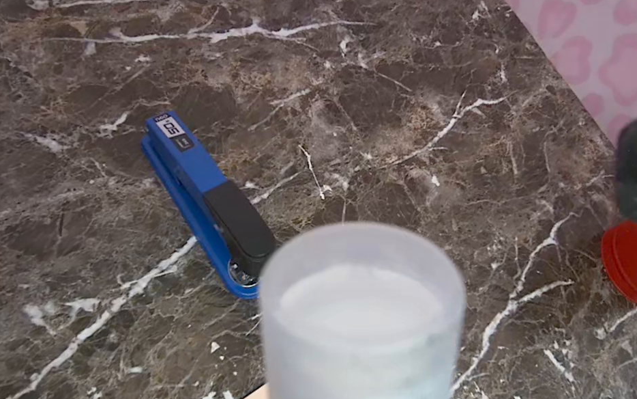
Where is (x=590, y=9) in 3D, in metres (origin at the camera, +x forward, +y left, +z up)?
(0.621, -0.376, 0.242)

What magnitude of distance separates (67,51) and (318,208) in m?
0.24

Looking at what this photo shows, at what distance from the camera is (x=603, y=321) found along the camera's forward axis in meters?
0.46

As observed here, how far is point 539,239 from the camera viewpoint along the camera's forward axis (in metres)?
0.48

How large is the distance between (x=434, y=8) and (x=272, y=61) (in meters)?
0.25

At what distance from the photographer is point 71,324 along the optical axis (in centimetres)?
32.2

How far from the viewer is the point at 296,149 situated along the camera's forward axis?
1.430 ft

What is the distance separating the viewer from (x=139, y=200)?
37.3 centimetres

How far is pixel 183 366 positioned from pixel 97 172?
157 mm

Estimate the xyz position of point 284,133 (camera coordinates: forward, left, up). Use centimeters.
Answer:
(44.0, 3.1, 5.6)

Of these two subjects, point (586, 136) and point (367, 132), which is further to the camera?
point (586, 136)

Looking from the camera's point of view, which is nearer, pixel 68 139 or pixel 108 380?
pixel 108 380

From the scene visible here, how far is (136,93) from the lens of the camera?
41.3 cm

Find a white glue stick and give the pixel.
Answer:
(363,376)

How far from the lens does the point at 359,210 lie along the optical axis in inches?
16.83

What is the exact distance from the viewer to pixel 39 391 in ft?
0.98

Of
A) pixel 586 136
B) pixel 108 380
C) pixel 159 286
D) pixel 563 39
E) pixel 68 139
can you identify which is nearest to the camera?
pixel 108 380
